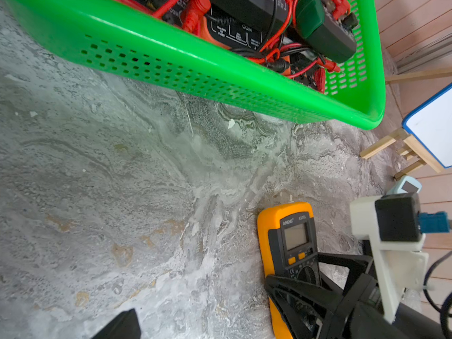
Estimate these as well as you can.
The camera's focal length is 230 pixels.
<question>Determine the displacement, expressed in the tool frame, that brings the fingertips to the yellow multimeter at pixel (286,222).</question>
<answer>43 millimeters to the right, 50 millimeters down and 135 millimeters forward.</answer>
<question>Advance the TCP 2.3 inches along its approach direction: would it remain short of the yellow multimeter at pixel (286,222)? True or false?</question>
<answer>True.</answer>
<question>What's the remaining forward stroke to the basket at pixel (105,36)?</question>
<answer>43 millimeters.</answer>
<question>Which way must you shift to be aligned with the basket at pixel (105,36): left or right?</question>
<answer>Left.</answer>
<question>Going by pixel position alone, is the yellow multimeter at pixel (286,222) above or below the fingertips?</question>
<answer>Above.</answer>
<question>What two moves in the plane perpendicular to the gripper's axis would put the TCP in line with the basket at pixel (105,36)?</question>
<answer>55 millimeters to the left and 97 millimeters up.</answer>
